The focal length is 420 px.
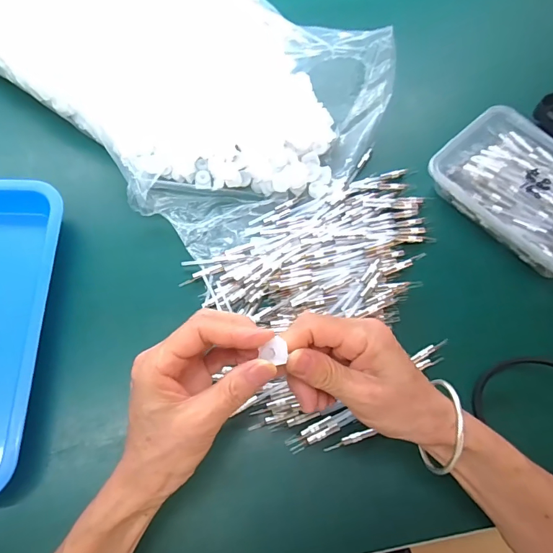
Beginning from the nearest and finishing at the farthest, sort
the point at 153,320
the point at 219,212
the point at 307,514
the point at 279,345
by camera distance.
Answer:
1. the point at 279,345
2. the point at 307,514
3. the point at 153,320
4. the point at 219,212

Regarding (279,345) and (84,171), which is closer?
(279,345)

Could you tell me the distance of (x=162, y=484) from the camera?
0.23 metres

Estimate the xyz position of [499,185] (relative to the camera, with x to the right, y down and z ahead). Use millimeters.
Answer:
(208, -84, 433)

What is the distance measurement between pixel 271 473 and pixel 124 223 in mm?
265

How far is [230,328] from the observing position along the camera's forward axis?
0.25 metres

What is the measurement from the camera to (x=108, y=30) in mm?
455

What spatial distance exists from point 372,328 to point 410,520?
0.561 feet

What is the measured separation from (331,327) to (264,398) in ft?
0.37

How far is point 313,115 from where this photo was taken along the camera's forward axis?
0.46 meters

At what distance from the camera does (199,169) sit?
43.7cm

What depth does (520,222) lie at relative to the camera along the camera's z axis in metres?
0.42

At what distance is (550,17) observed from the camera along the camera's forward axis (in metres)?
0.61

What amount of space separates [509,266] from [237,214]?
0.27 metres

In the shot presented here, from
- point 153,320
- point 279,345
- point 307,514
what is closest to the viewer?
point 279,345

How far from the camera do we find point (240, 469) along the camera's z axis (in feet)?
1.09

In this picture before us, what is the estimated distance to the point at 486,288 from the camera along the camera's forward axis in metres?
0.44

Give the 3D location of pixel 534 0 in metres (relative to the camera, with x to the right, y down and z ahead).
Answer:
(0.331, -0.358, 0.617)

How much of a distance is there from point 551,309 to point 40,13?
601mm

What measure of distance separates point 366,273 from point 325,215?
7.4 cm

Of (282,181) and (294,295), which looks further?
(282,181)

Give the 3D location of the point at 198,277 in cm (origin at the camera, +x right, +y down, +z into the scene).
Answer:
(-7.4, 0.2, 38.6)

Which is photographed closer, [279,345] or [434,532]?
[279,345]
